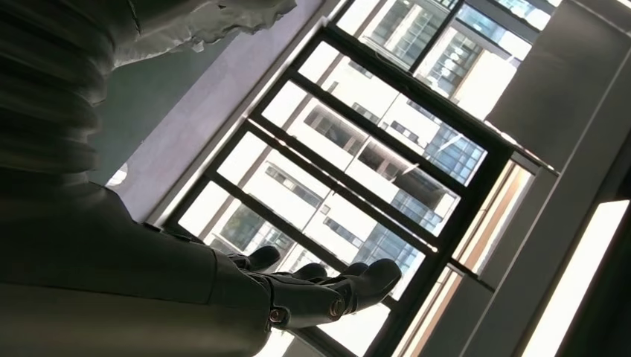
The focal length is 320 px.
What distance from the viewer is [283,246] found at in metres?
2.350

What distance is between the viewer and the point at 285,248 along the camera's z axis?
2348 mm

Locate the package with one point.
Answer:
(212,19)
